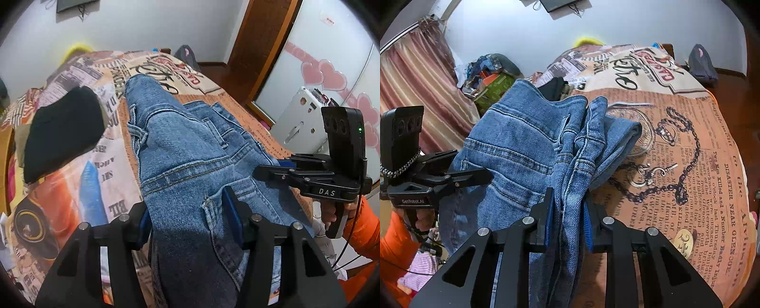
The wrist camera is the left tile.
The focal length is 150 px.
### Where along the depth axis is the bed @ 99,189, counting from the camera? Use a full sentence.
From the viewpoint of this photo, the bed @ 99,189 is 19.0 cm away.

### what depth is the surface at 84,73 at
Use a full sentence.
From where the picture was taken, the surface at 84,73 is about 39.8 cm away.

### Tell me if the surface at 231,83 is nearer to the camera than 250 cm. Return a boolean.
true

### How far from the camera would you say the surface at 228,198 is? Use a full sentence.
The range from the camera to the surface at 228,198 is 9.8 cm.

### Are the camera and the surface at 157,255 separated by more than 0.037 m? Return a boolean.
true

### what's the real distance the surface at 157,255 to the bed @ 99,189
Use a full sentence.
The segment joining the surface at 157,255 and the bed @ 99,189 has a length of 16.8 cm.

